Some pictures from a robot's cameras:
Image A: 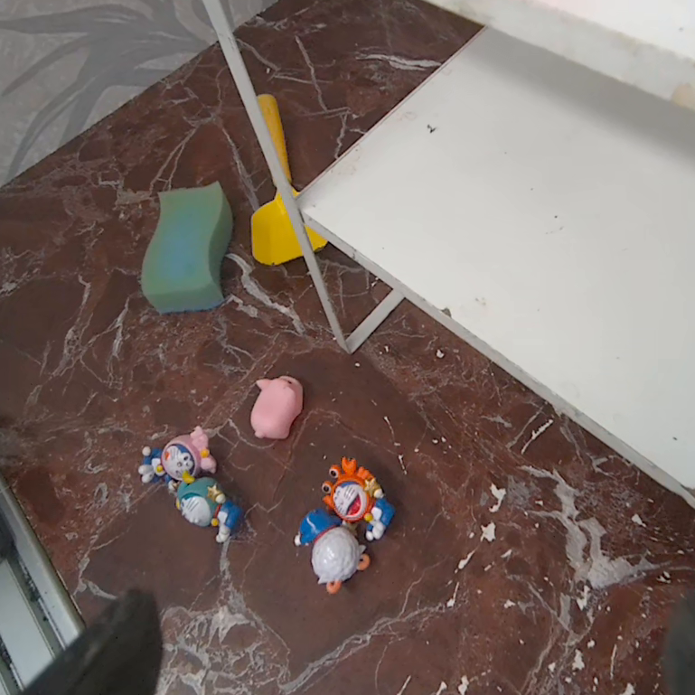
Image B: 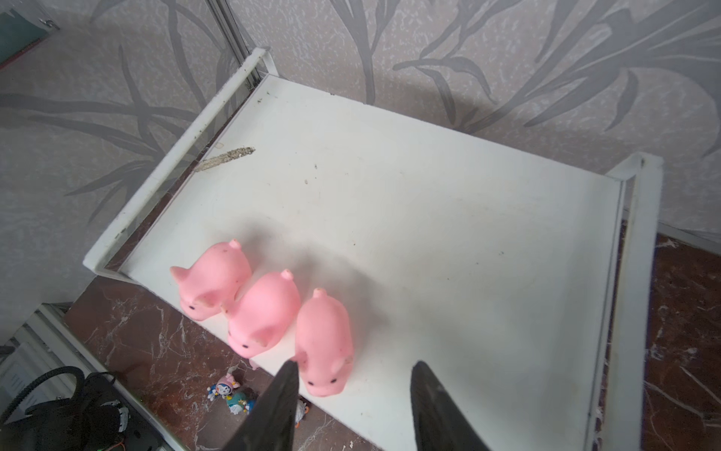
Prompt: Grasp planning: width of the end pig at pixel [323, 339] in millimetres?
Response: 30 mm

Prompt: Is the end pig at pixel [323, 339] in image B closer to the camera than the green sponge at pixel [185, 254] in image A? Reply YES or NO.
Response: YES

